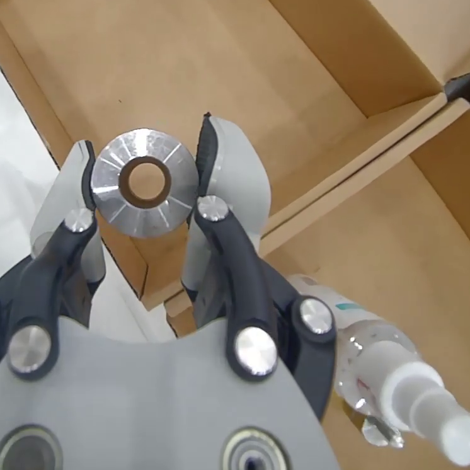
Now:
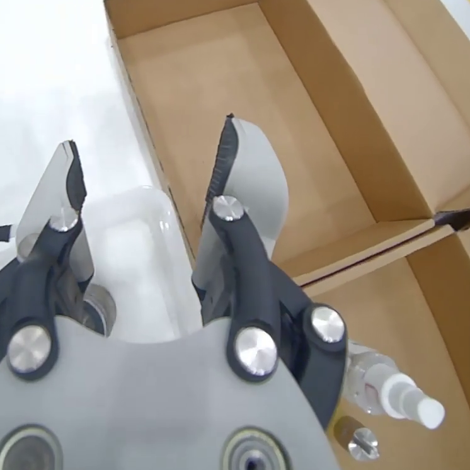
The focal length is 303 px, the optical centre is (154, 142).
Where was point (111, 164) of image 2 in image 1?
[6, 137]
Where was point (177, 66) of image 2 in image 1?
out of view
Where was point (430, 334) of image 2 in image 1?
[462, 245]
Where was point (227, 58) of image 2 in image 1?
out of view
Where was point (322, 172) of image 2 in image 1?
[281, 73]
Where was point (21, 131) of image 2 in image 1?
out of view
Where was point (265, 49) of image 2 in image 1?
out of view
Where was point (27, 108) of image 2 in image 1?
out of view
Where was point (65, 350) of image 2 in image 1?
on the gripper
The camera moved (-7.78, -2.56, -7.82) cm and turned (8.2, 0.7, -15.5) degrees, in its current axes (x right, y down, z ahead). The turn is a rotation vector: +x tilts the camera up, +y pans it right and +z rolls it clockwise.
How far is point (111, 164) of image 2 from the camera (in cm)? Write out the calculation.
Match in image 1: (6, 137)
Lens distortion: small
Corrected for the turn = (6, 137) rotated by (-8.2, -0.7, 15.5) degrees = (3, 140)
Parallax in x = 3 − 111 = -108 px
Pixels from centre = 3 − 154 = -151 px
Depth = (focal length × move right − pixels from centre × move ahead) ÷ parallax = (303 × (-7.78) − (-151) × (-7.82)) ÷ (-108) = (-2357.34 − 1180.82) ÷ (-108) = -3538.16 ÷ (-108) = 32.8 cm
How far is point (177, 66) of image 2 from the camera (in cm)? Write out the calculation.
Match in image 1: out of view, so can't triangulate
Depth ≈ 36.0 cm
